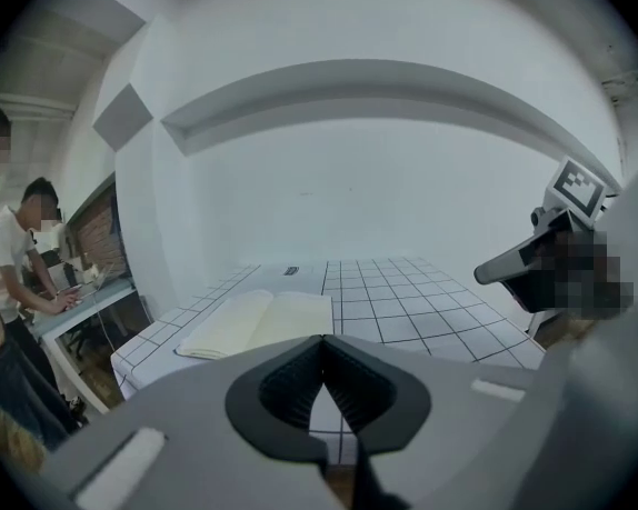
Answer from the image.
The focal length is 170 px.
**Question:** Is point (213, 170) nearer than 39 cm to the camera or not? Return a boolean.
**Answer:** False

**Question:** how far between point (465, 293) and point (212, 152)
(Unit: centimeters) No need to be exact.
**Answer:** 106 cm.

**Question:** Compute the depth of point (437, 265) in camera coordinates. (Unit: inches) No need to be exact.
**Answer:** 26 in.

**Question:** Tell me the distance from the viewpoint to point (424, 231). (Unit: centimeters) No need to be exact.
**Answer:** 63 cm.

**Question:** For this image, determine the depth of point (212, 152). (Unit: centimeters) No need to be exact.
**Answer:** 63 cm.

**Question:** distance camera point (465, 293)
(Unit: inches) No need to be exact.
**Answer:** 13 in.

